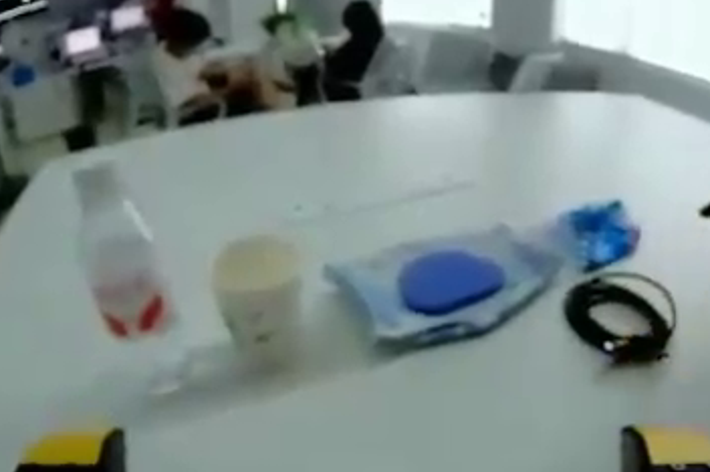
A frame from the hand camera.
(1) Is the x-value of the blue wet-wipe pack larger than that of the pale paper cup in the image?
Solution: yes
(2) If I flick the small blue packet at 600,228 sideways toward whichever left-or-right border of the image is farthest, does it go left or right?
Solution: left
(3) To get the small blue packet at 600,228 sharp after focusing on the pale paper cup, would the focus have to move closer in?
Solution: no
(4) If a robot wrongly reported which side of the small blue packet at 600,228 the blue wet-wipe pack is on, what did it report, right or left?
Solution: right
